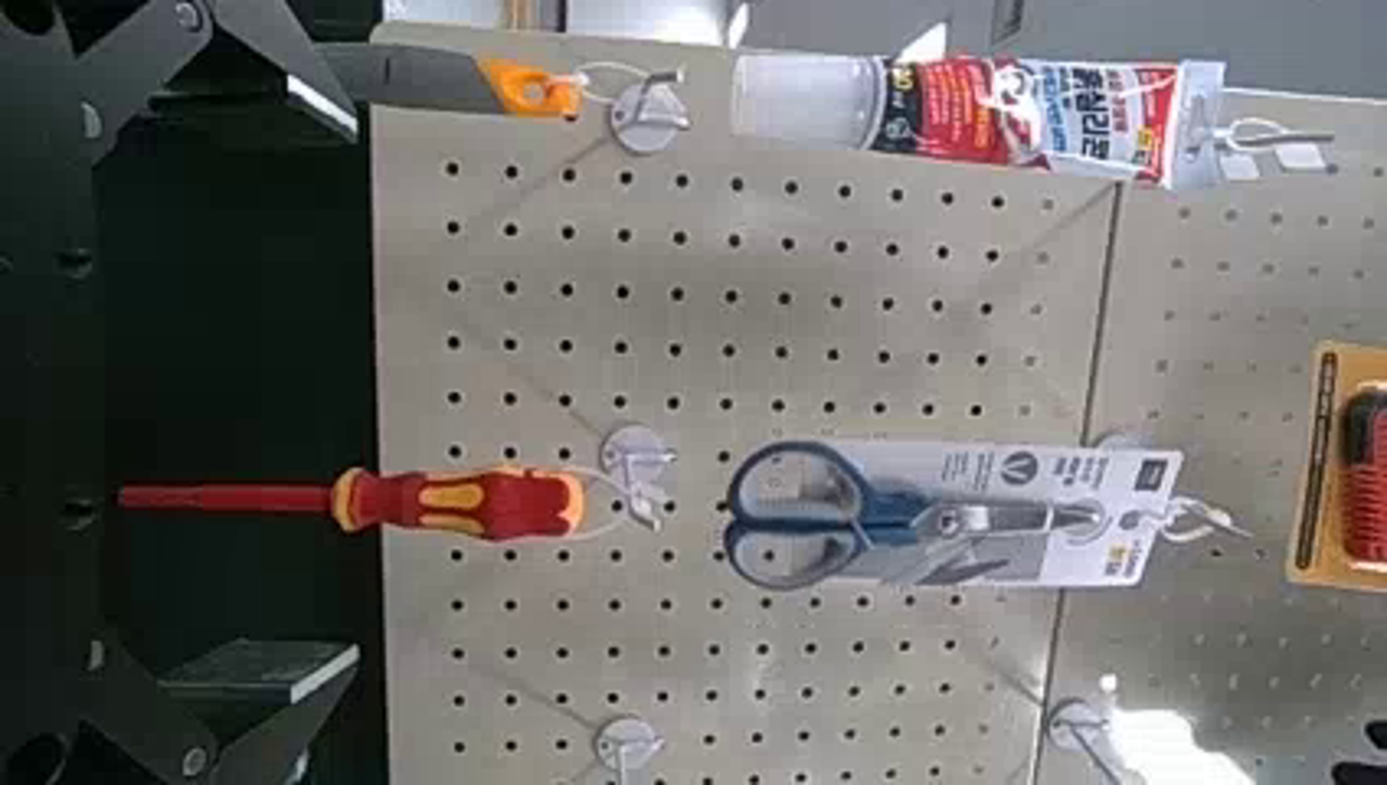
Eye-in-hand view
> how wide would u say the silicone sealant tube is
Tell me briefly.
4.0cm, roughly.
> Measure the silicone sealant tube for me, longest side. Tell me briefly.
I'd put the silicone sealant tube at 20.4cm.
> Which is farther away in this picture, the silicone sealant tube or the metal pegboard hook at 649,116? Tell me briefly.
Farther: the metal pegboard hook
